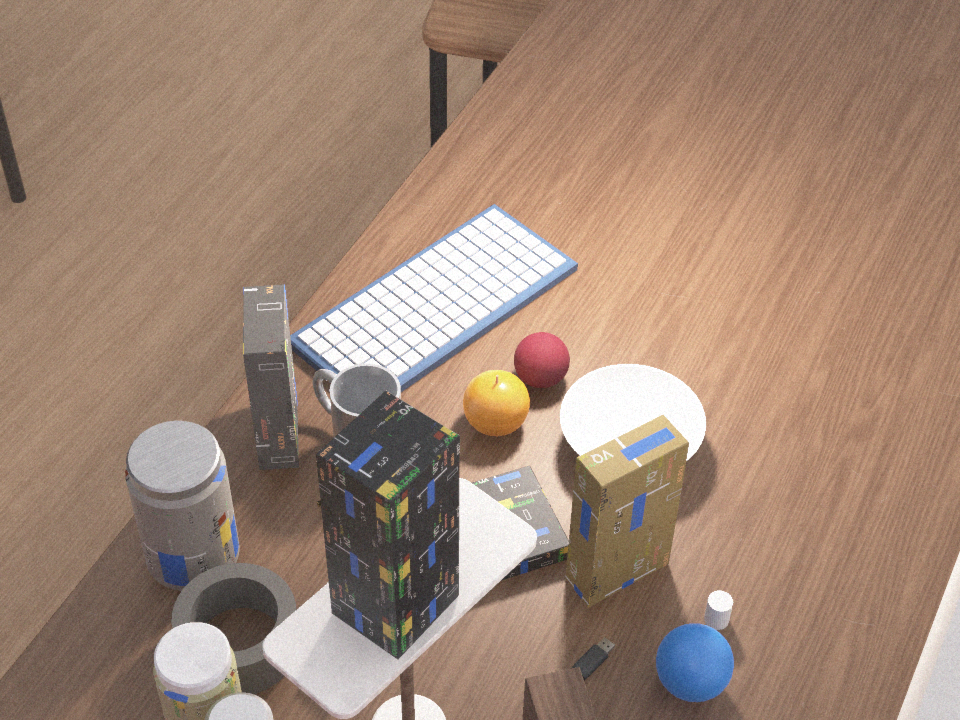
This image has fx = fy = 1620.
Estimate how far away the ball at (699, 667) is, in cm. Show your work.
Physical size ≈ 6.6 cm
Opposite edges: (667, 635), (722, 690)
Apparent size = sqrt((722 - 667)^2 + (690 - 635)^2) = 78 px
Distance = focal length * physical size / apparent size = 1620 * 6.6 / 78 = 137.1 cm
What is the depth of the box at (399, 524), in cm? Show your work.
Physical size ≈ 9.6 cm
Opposite edges: (323, 524), (458, 524)
Apparent size = 458 - 323 = 135 px
Distance = focal length * physical size / apparent size = 1620 * 9.6 / 135 = 115.2 cm
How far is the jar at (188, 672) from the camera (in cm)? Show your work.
Physical size ≈ 6.2 cm
Opposite edges: (155, 679), (235, 663)
Apparent size = sqrt((235 - 155)^2 + (679 - 663)^2) = 82 px
Distance = focal length * physical size / apparent size = 1620 * 6.2 / 82 = 122.5 cm
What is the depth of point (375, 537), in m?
1.086
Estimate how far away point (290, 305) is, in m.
2.779
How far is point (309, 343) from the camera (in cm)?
166.4
